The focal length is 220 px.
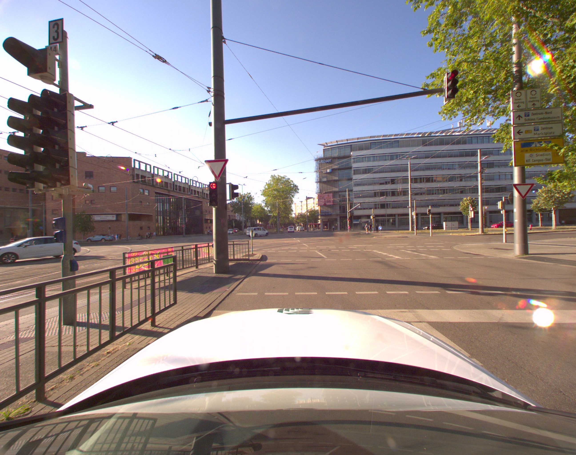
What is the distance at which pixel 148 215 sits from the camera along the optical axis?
2360 inches

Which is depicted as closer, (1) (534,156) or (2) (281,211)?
(1) (534,156)

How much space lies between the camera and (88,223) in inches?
1881

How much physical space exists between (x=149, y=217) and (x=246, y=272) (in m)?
64.7

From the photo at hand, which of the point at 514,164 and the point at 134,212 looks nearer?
the point at 514,164

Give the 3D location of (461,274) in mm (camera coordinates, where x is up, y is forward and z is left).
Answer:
(-1476, 6753, -5296)

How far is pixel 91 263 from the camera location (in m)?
11.8

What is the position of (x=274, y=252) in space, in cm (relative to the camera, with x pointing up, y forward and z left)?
(-163, 1385, 113)

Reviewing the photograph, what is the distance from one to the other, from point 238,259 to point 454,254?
35.8 ft

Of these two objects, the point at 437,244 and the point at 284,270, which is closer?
the point at 284,270

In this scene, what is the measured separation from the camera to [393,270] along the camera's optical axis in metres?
7.44

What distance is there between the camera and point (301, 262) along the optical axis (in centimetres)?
933

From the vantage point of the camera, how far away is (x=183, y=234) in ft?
199

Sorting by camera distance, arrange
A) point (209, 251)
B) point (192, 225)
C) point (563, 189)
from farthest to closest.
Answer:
point (192, 225) → point (563, 189) → point (209, 251)

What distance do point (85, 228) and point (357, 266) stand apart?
59804mm

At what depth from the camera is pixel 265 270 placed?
7842 millimetres

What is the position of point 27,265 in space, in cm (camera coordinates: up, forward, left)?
(-211, 1171, 1436)

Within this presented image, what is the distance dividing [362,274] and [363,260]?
3.04 metres

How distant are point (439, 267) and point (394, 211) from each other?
55.3 meters

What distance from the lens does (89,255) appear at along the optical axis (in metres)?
16.0

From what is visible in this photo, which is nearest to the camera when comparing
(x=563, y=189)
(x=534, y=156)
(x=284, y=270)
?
(x=284, y=270)

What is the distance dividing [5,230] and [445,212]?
110 meters

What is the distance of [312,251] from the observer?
13.9 m
